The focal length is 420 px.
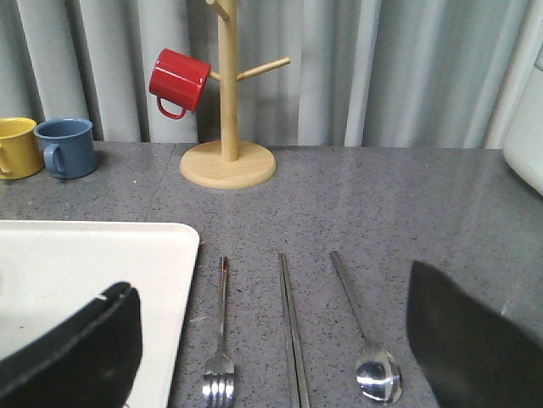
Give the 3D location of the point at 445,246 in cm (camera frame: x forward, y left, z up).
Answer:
(50.0, -21.0, -6.2)

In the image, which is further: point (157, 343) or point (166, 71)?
point (166, 71)

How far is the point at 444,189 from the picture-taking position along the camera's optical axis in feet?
2.025

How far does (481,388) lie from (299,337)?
1.016 ft

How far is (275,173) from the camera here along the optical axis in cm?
64.2

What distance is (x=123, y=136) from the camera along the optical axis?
719mm

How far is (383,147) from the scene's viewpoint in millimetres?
749

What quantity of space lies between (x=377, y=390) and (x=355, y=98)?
48.5cm

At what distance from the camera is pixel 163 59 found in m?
0.568

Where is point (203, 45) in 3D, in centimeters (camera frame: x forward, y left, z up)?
(67.6, 10.6, 23.9)

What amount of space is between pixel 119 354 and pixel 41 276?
15.09 inches

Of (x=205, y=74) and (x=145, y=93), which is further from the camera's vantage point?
(x=145, y=93)

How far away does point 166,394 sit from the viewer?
1.020 ft

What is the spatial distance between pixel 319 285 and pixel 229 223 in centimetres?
14.6

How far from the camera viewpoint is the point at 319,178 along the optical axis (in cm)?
63.4

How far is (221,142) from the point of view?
703mm

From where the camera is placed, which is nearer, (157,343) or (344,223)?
(157,343)
